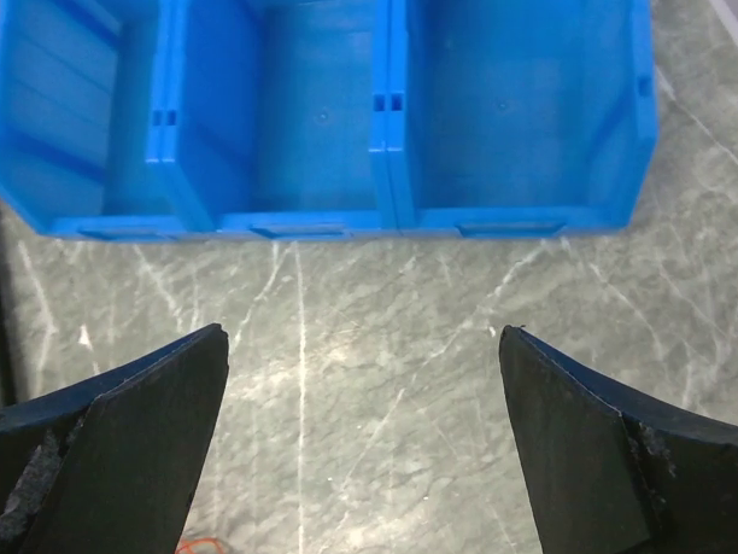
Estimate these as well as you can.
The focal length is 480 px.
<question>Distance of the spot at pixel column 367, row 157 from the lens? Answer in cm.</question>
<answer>40.3 cm</answer>
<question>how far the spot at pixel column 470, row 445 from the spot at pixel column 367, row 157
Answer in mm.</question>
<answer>248 mm</answer>
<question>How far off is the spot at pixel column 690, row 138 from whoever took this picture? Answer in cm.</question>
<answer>35.2 cm</answer>
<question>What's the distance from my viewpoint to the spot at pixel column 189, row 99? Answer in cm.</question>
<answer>33.0 cm</answer>
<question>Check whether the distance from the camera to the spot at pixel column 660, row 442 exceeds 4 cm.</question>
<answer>Yep</answer>
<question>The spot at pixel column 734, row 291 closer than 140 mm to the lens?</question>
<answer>Nope</answer>
